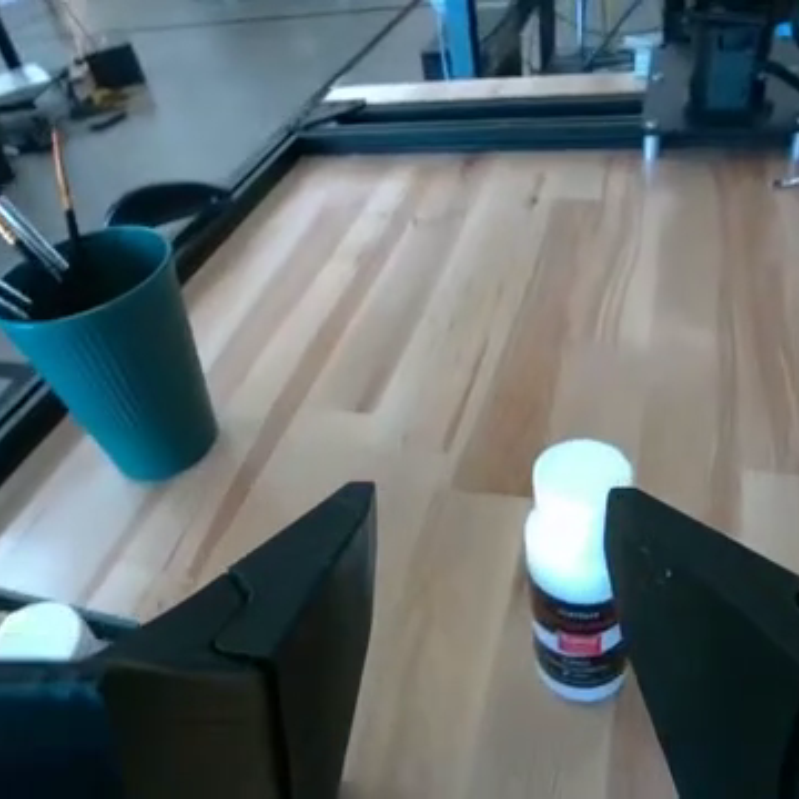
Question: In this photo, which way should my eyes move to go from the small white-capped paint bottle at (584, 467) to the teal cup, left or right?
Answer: left

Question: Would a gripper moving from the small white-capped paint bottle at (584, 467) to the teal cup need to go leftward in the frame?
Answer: yes

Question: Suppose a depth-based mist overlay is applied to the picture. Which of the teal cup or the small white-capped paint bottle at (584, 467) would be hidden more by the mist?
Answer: the teal cup

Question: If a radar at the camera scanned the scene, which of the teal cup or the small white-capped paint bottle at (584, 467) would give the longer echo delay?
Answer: the teal cup

